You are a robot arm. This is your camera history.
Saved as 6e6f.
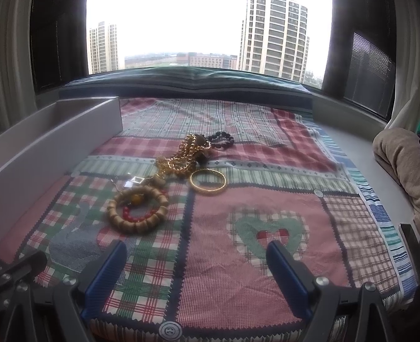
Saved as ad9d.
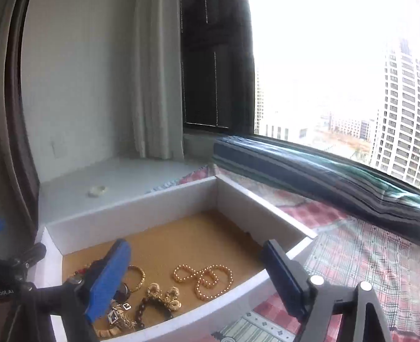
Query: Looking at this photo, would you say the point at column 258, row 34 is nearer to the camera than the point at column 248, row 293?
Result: no
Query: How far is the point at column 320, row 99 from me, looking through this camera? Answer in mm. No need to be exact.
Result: around 613 mm
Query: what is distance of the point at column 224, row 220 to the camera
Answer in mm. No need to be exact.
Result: around 457 mm
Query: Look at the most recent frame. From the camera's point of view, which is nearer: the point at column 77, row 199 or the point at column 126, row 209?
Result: the point at column 126, row 209
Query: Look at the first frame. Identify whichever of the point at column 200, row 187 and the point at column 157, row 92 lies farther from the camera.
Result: the point at column 157, row 92
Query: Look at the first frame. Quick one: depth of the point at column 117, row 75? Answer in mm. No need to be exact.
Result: around 698 mm
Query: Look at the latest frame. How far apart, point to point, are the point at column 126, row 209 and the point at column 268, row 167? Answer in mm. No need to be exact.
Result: around 488 mm
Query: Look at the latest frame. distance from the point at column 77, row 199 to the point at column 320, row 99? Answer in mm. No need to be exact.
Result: around 982 mm
